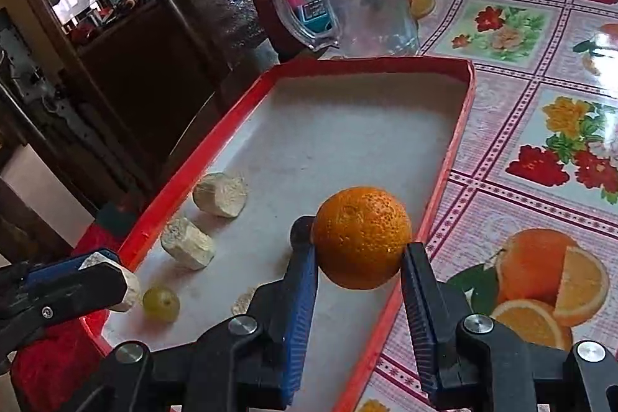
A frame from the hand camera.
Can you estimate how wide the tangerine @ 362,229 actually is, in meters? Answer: 0.030 m
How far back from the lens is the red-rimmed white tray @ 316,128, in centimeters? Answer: 32.1 cm
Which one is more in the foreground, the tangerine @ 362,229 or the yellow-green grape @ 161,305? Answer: the tangerine
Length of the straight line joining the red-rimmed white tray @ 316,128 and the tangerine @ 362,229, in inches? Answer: 8.4 in
